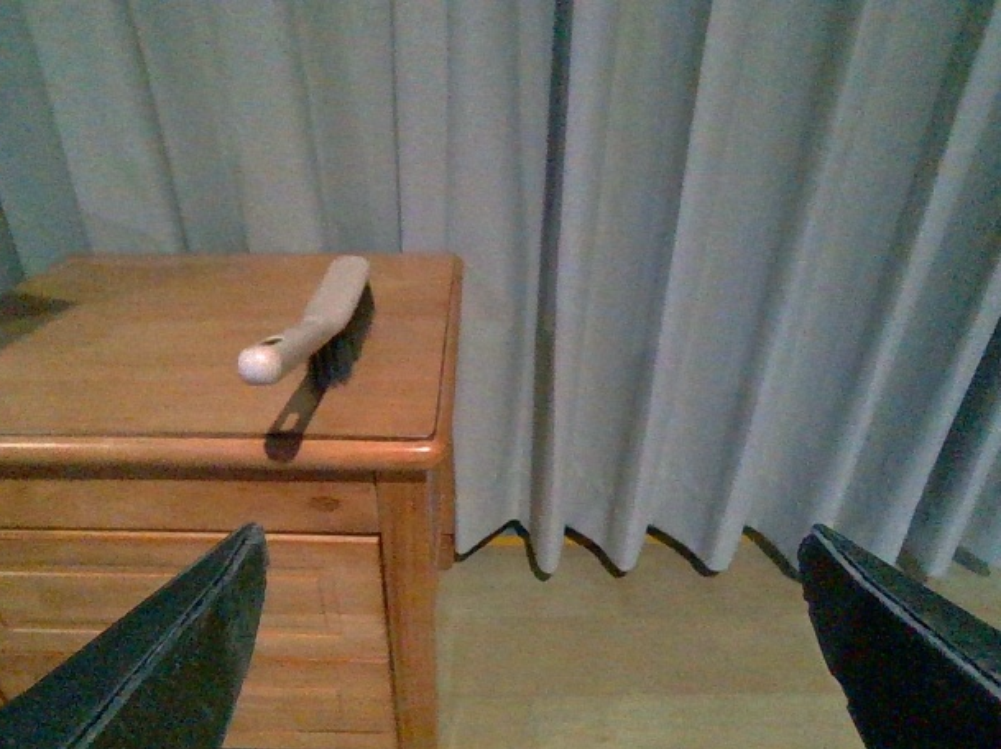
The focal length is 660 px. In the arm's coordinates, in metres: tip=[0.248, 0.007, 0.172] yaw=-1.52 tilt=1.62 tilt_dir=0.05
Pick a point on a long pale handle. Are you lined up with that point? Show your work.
Long pale handle: pixel (265, 362)
Going straight down, the gripper lands: below the picture
Gap right in the picture ≈ -0.124 m
Gap up in the picture ≈ 0.252 m
Picture right, in the arm's axes = (cos(yaw), sin(yaw)) = (cos(-1.52), sin(-1.52)) = (0.051, -0.999)
Picture up, in the arm's axes = (-sin(yaw), cos(yaw)) = (0.999, 0.051)
Move = gap right · picture right + gap up · picture up = -0.124 · (0.051, -0.999) + 0.252 · (0.999, 0.051) = (0.245, 0.137) m
Goal = tip + move = (0.248, 0.007) + (0.245, 0.137) = (0.493, 0.144) m
Distance to move = √(0.245² + 0.137²) = 0.281 m
Lined up (within 0.02 m)? 0.281 ≥ 0.02, so no
